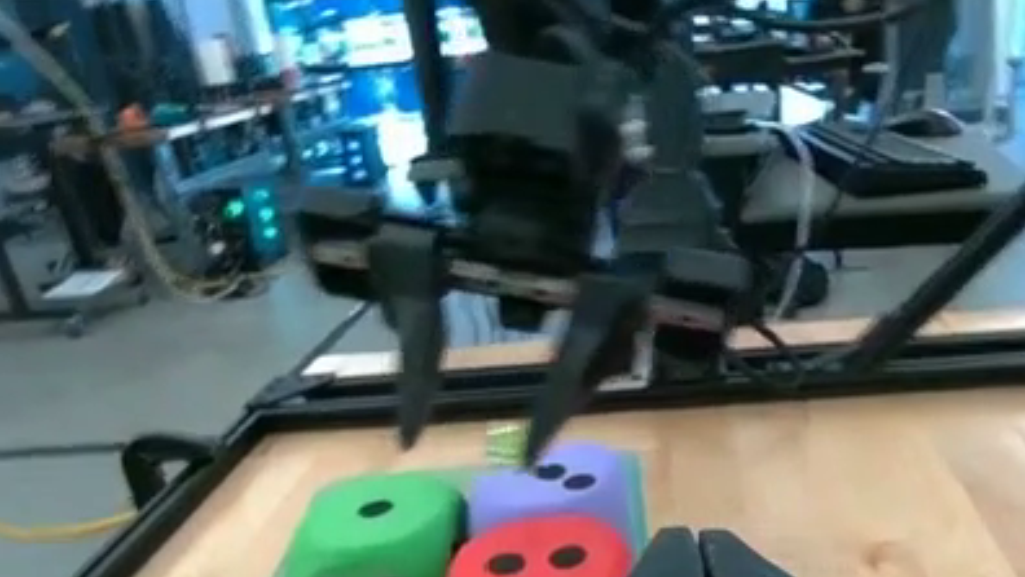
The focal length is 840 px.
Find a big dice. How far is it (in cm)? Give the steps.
Location: (578, 482)
Edges: (472, 484), (635, 494)
Span in the image = sqrt((635 - 472)^2 + (494 - 484)^2) = 163 px
Actual span: about 8.6 cm
Distance from the camera = focal length * actual span / span in the image = 840 * 8.6 / 163 = 44.3 cm
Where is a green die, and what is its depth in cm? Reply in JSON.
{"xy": [379, 531], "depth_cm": 40.6}
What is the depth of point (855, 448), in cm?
60.1
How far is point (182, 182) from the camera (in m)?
4.532
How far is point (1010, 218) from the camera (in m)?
0.621
